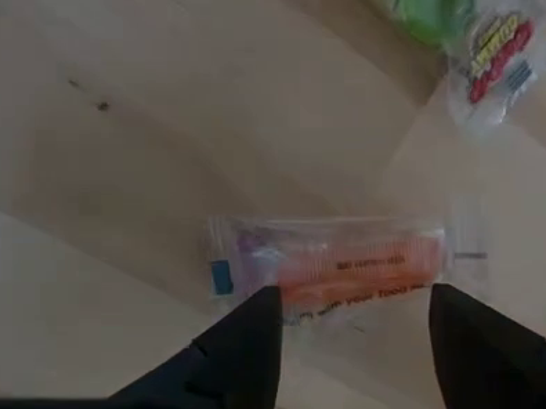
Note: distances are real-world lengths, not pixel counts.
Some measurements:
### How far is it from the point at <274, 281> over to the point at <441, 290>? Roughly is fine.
46 millimeters.

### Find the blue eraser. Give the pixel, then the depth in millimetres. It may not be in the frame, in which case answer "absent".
absent

